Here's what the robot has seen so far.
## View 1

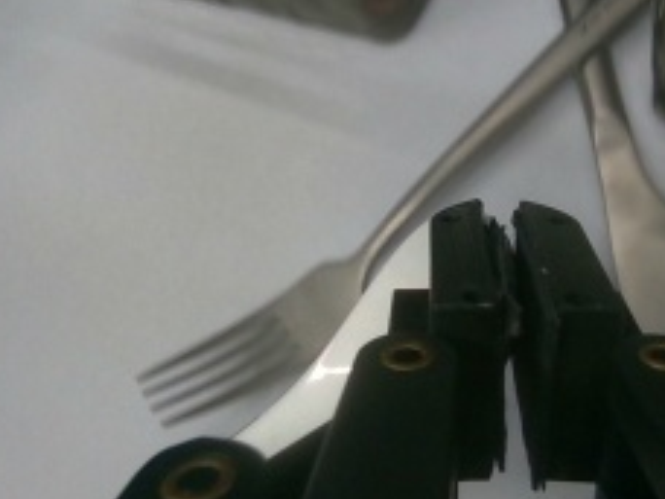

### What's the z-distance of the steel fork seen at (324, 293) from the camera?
I'd estimate 187 millimetres.

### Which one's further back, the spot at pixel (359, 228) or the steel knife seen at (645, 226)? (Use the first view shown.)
The spot at pixel (359, 228), I'd say.

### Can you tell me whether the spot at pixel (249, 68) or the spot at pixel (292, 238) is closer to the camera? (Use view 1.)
Should be the spot at pixel (292, 238).

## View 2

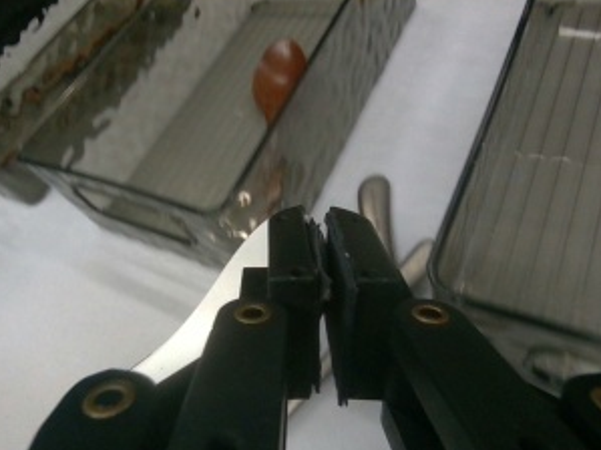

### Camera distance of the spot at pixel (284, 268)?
82 millimetres.

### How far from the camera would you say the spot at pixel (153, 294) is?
The spot at pixel (153, 294) sits about 257 millimetres away.

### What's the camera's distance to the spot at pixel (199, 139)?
It's roughly 320 millimetres from the lens.

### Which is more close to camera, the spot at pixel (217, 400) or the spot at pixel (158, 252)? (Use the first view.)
Closer: the spot at pixel (217, 400)

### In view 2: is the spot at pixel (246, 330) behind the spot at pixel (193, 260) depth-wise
No.

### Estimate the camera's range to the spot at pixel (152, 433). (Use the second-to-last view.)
Around 198 millimetres.

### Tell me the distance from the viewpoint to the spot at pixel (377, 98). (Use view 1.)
Approximately 209 millimetres.

